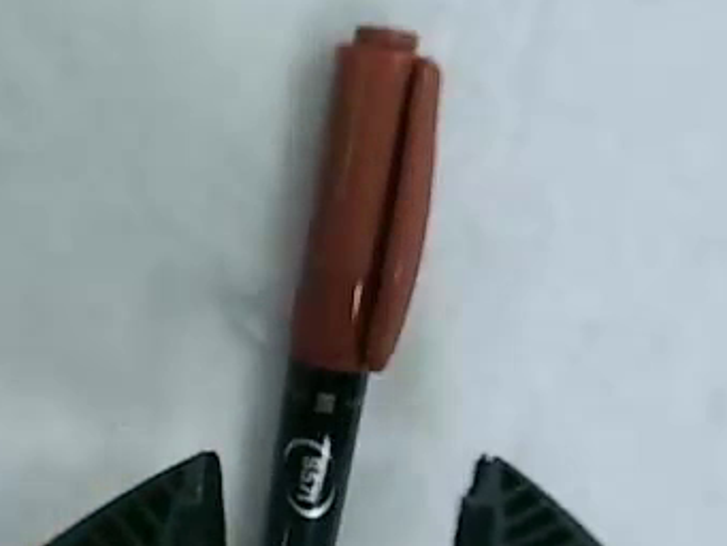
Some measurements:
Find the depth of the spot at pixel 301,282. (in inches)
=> 6 inches, roughly.
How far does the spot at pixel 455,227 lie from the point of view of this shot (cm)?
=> 15 centimeters or so.
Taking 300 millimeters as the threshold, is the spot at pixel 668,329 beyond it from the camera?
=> no
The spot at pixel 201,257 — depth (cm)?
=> It's 15 centimeters away.
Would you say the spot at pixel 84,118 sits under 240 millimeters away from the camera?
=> yes
